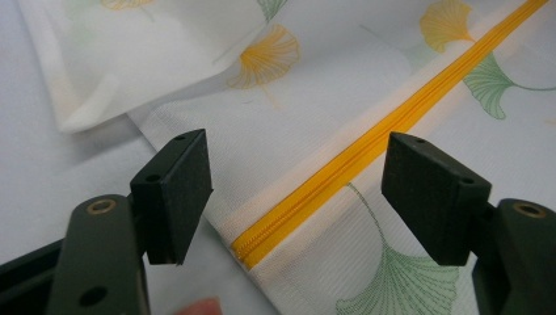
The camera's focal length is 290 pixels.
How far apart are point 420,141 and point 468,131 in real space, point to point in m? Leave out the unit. 0.075
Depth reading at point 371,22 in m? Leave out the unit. 0.179
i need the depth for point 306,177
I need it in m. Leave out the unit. 0.127
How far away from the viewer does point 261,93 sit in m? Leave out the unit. 0.146
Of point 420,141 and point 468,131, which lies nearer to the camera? point 420,141
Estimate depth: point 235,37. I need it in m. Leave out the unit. 0.163
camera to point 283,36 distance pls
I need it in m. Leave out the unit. 0.168
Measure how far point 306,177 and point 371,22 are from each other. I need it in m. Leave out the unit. 0.118
